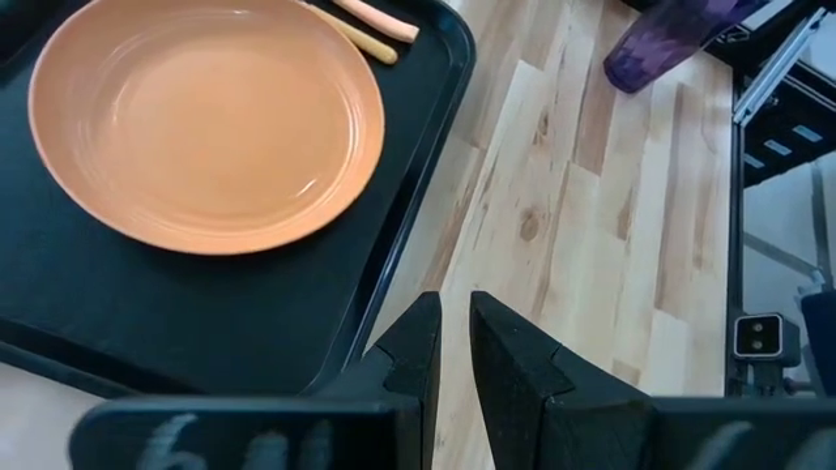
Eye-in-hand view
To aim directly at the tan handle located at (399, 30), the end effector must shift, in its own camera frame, up.
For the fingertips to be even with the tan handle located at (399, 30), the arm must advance 15 inches.
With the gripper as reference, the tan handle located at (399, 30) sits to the left.
